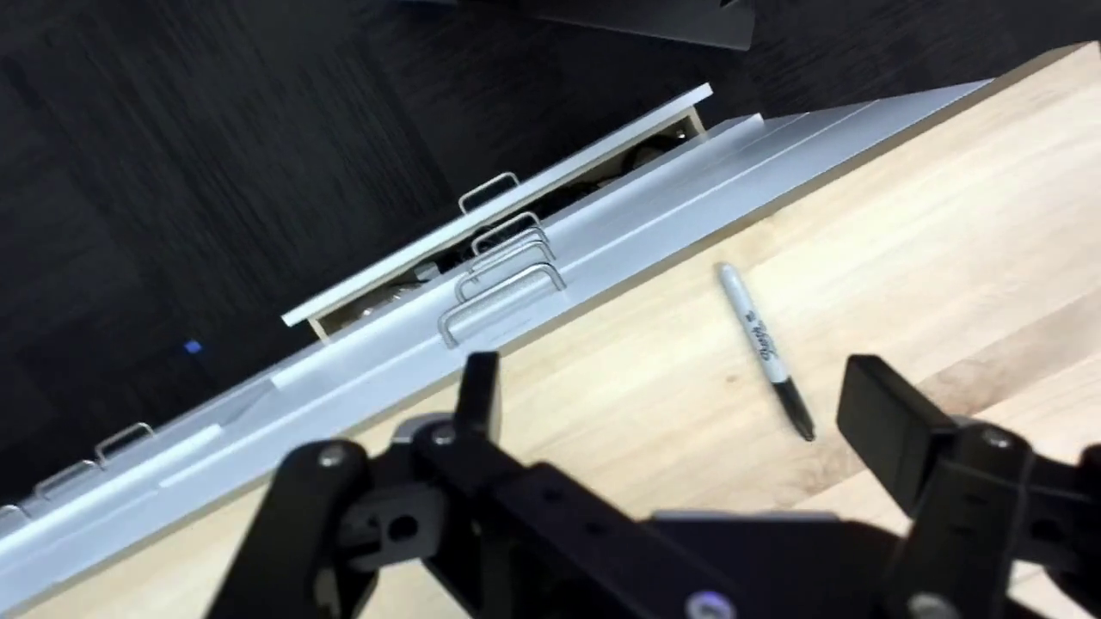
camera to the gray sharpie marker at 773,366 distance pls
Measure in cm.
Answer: About 41.0 centimeters
